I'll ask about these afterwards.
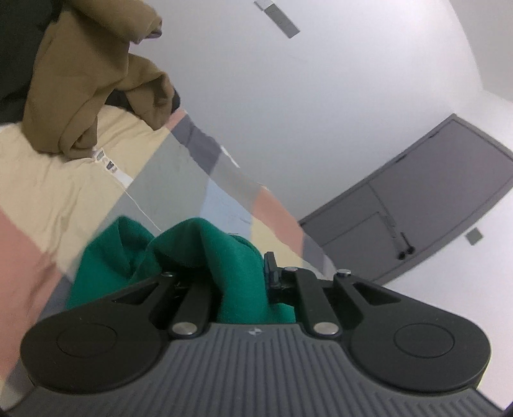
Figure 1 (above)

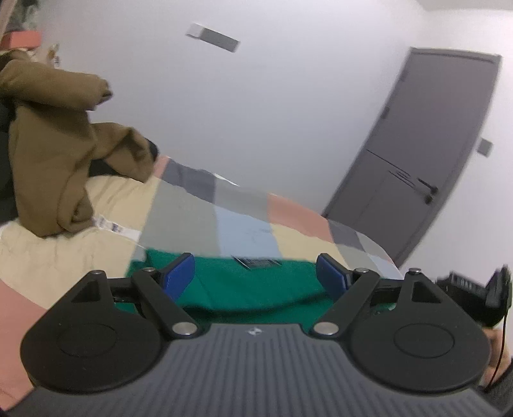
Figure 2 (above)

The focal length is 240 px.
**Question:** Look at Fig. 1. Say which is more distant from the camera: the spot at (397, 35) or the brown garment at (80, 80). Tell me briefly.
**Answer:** The spot at (397, 35), I'd say.

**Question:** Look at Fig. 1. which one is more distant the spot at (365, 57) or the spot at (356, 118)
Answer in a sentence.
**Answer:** The spot at (356, 118), it's more distant.

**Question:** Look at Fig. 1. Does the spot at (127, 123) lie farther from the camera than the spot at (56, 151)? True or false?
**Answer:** true

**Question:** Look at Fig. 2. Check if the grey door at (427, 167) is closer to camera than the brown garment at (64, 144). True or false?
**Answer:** false

